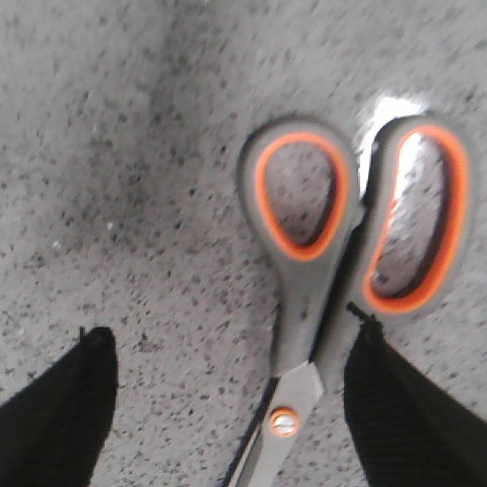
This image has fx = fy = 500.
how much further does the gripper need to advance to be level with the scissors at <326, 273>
2.2 in
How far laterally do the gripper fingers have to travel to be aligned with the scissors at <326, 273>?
1.3 in to the right
